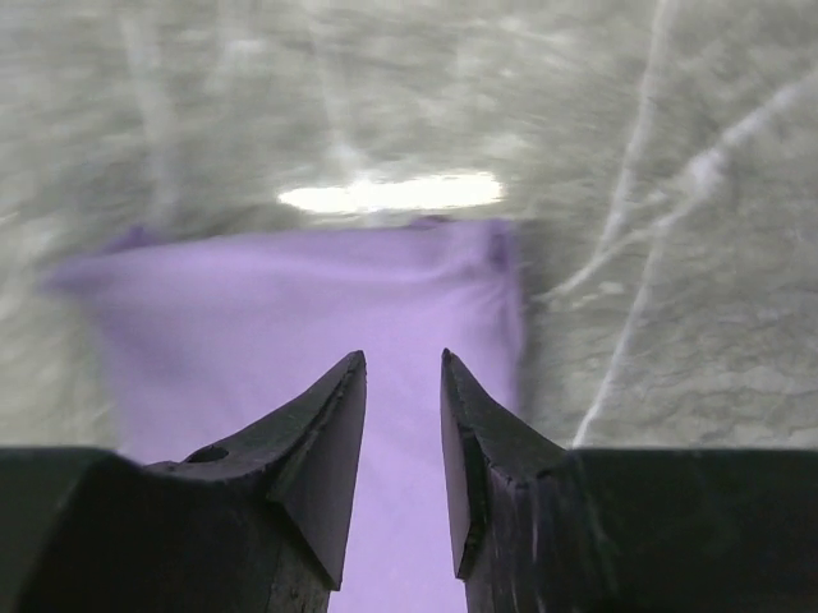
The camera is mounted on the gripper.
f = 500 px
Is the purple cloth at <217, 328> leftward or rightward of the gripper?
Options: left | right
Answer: left
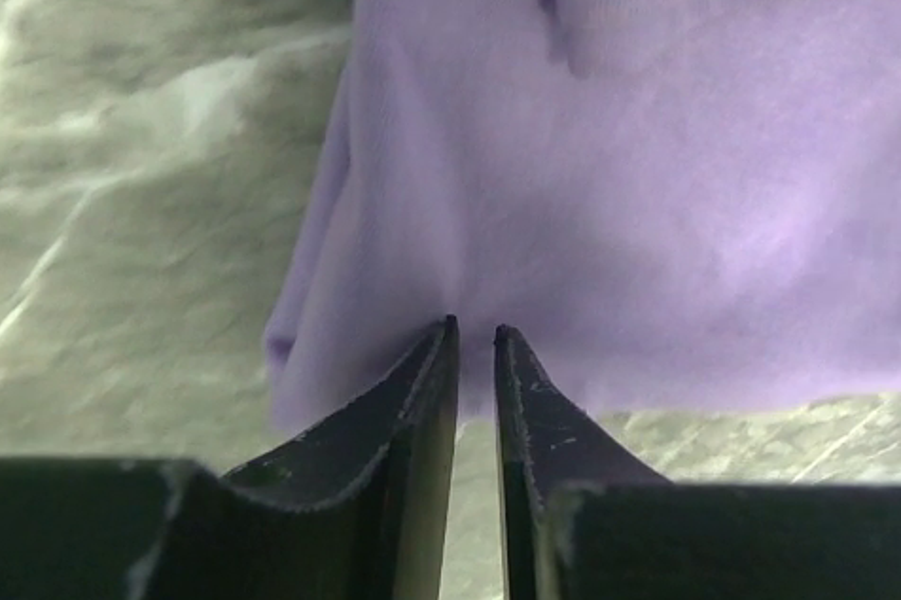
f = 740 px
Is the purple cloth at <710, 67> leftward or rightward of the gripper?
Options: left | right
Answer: right
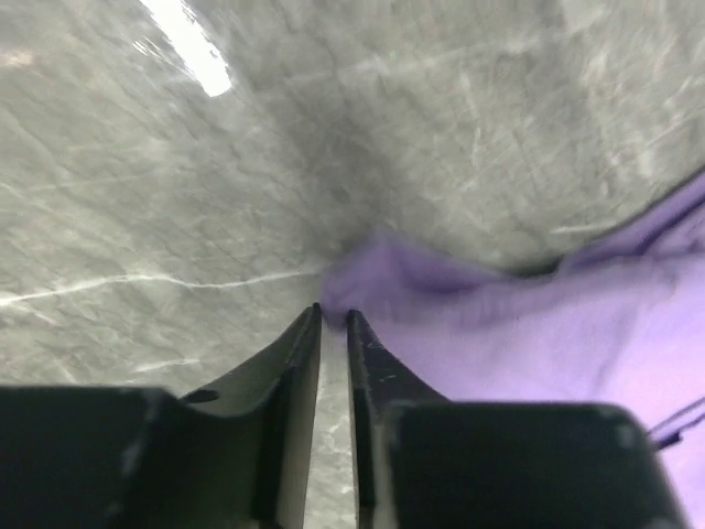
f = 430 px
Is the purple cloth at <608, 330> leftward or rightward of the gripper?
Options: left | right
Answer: right
